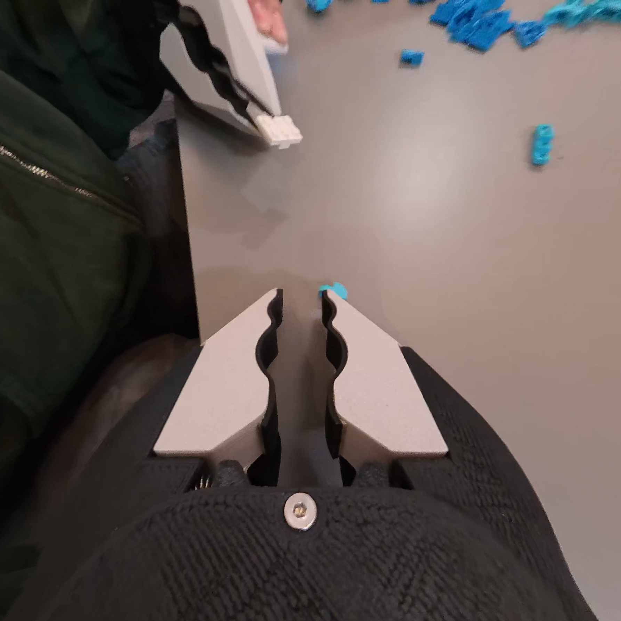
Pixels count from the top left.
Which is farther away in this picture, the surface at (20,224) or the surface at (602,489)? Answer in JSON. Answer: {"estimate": "surface at (20,224)"}
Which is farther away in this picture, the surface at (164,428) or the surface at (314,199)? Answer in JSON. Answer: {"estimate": "surface at (314,199)"}
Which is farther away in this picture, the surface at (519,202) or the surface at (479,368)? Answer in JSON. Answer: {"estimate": "surface at (519,202)"}
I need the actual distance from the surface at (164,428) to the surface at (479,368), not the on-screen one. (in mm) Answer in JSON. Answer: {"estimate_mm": 145}
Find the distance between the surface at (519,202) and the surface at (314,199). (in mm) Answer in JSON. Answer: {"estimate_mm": 127}
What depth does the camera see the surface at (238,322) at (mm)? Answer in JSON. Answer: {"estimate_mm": 107}
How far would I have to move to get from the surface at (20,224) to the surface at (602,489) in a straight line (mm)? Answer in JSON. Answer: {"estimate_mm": 348}
